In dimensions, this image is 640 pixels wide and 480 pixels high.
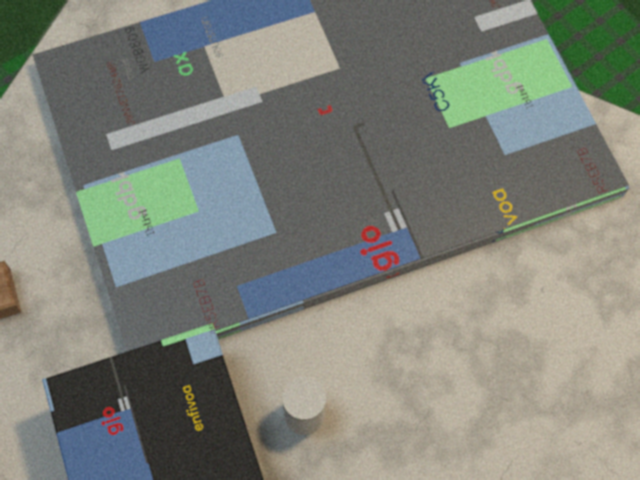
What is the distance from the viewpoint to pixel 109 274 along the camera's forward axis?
46.5 centimetres

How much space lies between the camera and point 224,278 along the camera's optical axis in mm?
464

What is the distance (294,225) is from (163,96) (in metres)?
0.090

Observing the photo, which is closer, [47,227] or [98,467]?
[98,467]

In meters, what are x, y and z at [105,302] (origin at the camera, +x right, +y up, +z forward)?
(-0.095, -0.028, 0.471)

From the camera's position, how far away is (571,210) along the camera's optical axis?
48.3cm

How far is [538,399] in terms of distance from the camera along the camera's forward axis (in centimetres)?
45.7

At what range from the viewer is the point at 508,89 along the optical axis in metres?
0.502

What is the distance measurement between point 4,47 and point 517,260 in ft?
2.945

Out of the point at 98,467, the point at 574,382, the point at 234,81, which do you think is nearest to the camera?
the point at 98,467

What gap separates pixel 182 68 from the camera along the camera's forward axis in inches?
19.86

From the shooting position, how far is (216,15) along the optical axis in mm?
516

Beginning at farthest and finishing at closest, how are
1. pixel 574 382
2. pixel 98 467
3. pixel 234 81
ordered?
pixel 234 81, pixel 574 382, pixel 98 467

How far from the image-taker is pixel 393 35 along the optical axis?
513 millimetres

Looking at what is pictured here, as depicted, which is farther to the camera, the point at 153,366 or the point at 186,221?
the point at 186,221

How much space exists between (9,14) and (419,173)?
0.887m

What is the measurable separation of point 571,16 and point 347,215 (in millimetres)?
162

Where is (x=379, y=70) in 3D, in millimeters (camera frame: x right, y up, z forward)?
(28, 81, 505)

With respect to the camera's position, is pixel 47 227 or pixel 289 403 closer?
pixel 289 403

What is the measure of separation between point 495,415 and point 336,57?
18.4cm

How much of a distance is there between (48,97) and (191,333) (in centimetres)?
14.8

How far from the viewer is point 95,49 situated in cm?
50.8

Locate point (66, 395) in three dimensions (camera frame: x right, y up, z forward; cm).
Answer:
(-9.9, -6.1, 41.4)
